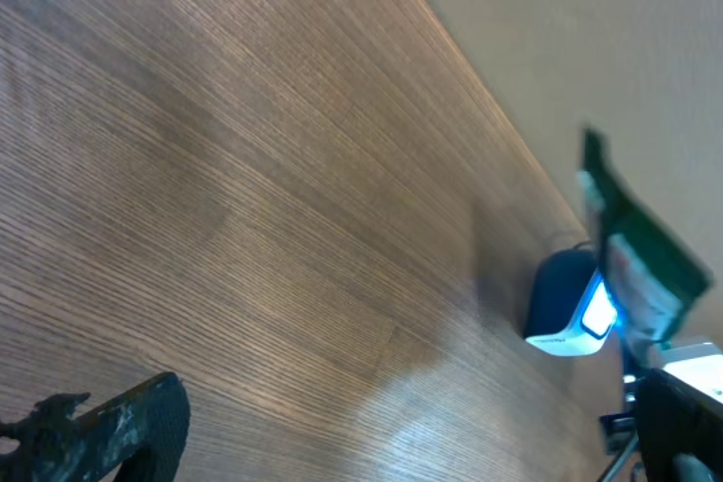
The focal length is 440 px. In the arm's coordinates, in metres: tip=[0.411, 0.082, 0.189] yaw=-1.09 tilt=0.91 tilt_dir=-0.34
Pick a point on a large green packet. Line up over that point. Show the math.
Large green packet: pixel (656, 276)
Where the gripper would land: (161, 327)
Error right in the image ≈ 0.222 m
Error up in the image ≈ 0.033 m
Image right, in the arm's axes = (cos(yaw), sin(yaw)) = (cos(-1.09), sin(-1.09)) = (0.462, -0.887)
Image up, in the arm's axes = (-sin(yaw), cos(yaw)) = (0.887, 0.462)
Move = error right * image right + error up * image up = 0.222 * (0.462, -0.887) + 0.033 * (0.887, 0.462) = (0.132, -0.182) m
Target = tip + move = (0.411, 0.082) + (0.132, -0.182) = (0.543, -0.100) m
Length of the move = sqrt(0.132^2 + (-0.182)^2) = 0.225 m
Lined up before the move (within 0.02 m)? 0.225 >= 0.02, so no
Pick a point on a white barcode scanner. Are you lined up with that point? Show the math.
White barcode scanner: pixel (572, 309)
Where the gripper would land: (161, 327)
Error right in the image ≈ 0.377 m
Error up in the image ≈ 0.004 m
Image right, in the arm's axes = (cos(yaw), sin(yaw)) = (cos(-1.09), sin(-1.09)) = (0.462, -0.887)
Image up, in the arm's axes = (-sin(yaw), cos(yaw)) = (0.887, 0.462)
Move = error right * image right + error up * image up = 0.377 * (0.462, -0.887) + 0.004 * (0.887, 0.462) = (0.178, -0.333) m
Target = tip + move = (0.411, 0.082) + (0.178, -0.333) = (0.589, -0.251) m
Length of the move = sqrt(0.178^2 + (-0.333)^2) = 0.378 m
Lined up (within 0.02 m)? 0.378 >= 0.02, so no
